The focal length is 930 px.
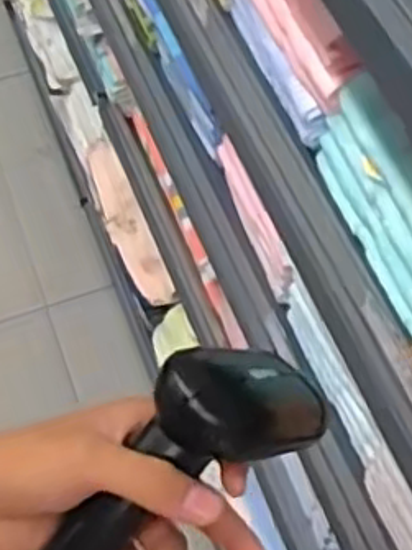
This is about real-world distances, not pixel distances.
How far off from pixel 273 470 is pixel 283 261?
287 millimetres

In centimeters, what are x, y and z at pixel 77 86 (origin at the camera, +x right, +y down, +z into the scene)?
(-25.4, -37.4, 181.4)

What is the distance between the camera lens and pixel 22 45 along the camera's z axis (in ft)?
6.530

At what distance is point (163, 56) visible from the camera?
44.47 inches

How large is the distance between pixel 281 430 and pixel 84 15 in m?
1.059

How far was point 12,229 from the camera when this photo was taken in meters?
2.081

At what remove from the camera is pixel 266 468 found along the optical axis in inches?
44.32

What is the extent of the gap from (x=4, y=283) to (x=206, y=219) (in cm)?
105.6

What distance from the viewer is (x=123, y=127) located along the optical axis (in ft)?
4.763

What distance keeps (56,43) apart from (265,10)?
3.772 ft

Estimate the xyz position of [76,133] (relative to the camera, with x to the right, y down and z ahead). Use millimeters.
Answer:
(-248, -270, 1751)

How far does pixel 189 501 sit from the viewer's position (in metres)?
0.426

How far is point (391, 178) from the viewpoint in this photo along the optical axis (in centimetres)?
64.7

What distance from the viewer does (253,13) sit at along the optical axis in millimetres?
818

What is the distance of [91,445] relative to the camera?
431 millimetres

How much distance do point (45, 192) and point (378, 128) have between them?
1462mm

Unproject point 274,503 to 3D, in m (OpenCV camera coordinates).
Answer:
(0.080, 0.267, 1.126)

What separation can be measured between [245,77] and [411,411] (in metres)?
0.326
